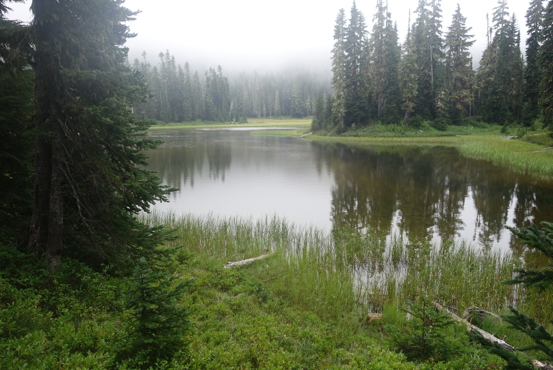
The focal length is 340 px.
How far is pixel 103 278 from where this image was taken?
5.86 m

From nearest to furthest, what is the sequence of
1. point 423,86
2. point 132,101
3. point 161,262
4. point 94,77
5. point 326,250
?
point 94,77, point 132,101, point 161,262, point 326,250, point 423,86

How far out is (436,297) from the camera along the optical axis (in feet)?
23.5

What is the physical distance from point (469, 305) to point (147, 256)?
635 centimetres

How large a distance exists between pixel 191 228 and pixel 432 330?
26.2 ft

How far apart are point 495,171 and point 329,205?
1412 centimetres

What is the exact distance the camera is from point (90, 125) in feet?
17.7

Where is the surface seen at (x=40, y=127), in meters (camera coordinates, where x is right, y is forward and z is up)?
(-3.71, 5.34, 0.91)

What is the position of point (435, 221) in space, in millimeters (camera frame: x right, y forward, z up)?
(6093, 13039, -1402)

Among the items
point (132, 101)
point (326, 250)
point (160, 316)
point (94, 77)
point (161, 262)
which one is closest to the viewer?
point (160, 316)

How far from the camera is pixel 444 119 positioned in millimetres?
47531

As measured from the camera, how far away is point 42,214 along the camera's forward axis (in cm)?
584

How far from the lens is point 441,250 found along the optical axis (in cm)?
929

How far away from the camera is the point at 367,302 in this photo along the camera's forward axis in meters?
6.95

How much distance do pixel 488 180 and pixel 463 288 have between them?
15.9m

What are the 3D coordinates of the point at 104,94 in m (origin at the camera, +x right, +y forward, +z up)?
(-2.90, 5.74, 1.52)

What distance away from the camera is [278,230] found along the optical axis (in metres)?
10.8

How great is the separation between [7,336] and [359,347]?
15.1 feet

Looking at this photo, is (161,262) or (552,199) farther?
(552,199)

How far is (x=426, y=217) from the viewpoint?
44.3 ft

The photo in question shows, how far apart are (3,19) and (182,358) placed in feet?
22.7

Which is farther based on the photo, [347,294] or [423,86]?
[423,86]
